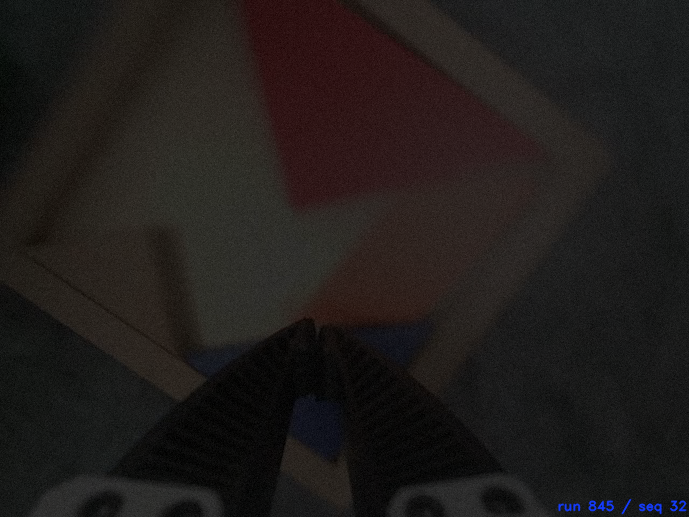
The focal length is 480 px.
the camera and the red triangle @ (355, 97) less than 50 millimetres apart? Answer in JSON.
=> {"result": false}
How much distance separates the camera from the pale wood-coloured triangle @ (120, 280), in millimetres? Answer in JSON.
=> {"result_mm": 127}
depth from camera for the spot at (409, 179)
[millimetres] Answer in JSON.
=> {"result_mm": 126}
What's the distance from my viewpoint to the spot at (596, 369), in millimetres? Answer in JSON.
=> {"result_mm": 143}
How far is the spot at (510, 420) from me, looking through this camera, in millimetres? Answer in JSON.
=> {"result_mm": 144}
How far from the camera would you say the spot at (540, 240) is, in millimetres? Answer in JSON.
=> {"result_mm": 128}
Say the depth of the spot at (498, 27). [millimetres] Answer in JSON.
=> {"result_mm": 130}
